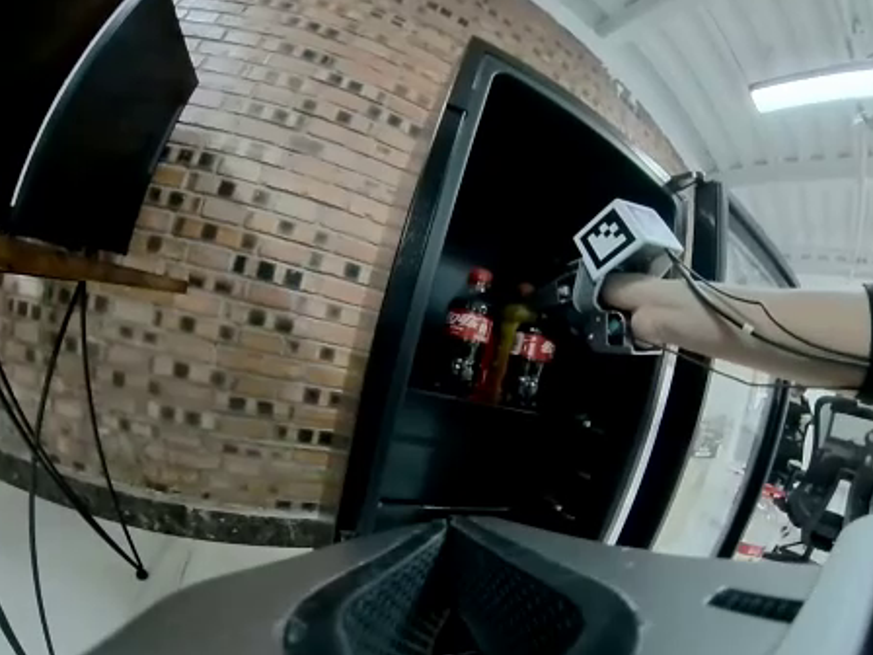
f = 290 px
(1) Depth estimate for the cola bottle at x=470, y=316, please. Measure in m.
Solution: Roughly 0.346 m from the viewpoint.
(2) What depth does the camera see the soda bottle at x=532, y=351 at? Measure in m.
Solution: Depth: 0.393 m.
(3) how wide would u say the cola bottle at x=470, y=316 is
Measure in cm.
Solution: Probably around 5.7 cm.
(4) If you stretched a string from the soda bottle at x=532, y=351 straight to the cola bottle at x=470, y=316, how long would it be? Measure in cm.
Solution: I get 11.0 cm.
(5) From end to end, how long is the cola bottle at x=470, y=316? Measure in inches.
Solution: I'd put the cola bottle at x=470, y=316 at 6.4 in.
